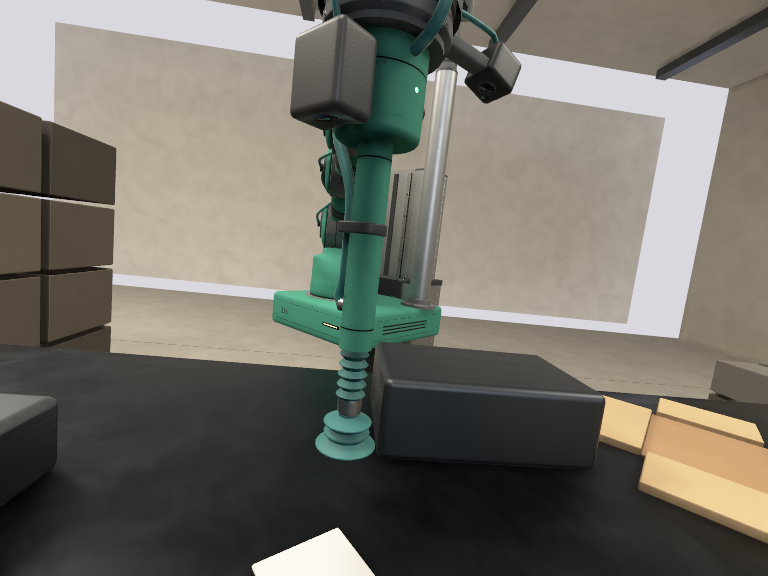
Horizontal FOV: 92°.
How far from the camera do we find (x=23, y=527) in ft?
0.76

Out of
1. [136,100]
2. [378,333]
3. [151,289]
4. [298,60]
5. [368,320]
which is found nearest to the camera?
[298,60]

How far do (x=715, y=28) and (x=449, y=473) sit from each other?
6921mm

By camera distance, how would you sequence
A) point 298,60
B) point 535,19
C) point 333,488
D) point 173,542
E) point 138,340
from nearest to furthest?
point 298,60, point 173,542, point 333,488, point 138,340, point 535,19

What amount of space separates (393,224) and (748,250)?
23.066 ft

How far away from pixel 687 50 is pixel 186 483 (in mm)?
7461

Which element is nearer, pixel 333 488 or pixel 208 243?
pixel 333 488

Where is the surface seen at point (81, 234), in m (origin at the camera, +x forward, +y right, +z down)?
(1.749, -1.435, -0.254)

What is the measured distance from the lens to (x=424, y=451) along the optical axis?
0.35 metres

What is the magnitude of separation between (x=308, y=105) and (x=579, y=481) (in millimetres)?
389

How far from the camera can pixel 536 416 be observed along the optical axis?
35.2cm

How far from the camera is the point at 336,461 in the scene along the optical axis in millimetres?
337

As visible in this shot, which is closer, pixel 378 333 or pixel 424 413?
pixel 424 413

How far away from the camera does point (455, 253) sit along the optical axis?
740.8 centimetres

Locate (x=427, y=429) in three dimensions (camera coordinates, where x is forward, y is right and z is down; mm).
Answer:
(344, 41, 132)

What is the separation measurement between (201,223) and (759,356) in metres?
9.18

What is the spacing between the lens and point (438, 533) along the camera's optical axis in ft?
0.87

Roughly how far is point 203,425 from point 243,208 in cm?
722.8

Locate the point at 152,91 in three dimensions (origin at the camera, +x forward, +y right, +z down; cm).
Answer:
(659.6, -414.1, -351.5)

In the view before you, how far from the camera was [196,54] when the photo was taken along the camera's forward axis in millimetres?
6585

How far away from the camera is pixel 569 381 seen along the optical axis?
38.9cm

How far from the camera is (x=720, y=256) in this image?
19.438 feet

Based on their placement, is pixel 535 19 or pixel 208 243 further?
pixel 208 243
